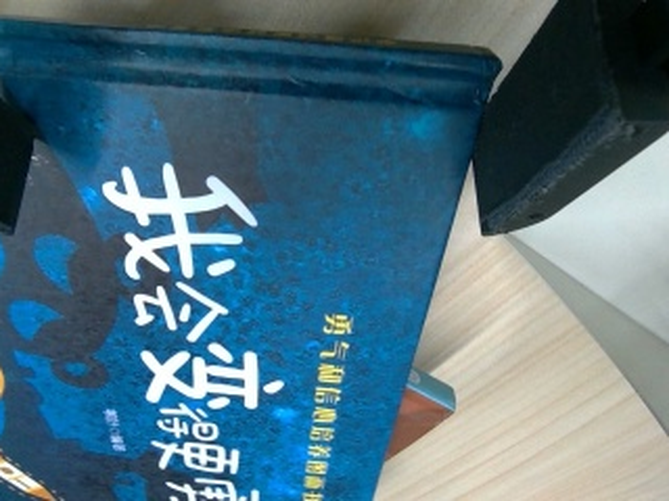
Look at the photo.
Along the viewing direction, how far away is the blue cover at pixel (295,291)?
about 10.2 cm
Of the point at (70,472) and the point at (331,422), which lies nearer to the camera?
the point at (331,422)
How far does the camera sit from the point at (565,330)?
about 17.8 cm
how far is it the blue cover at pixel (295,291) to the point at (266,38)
about 5.2 cm
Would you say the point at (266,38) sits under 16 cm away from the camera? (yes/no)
yes
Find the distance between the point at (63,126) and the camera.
about 8.0 cm
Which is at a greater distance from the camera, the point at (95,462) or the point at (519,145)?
the point at (95,462)
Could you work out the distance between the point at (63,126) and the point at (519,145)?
about 7.9 cm
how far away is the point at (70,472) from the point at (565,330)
about 19.3 cm
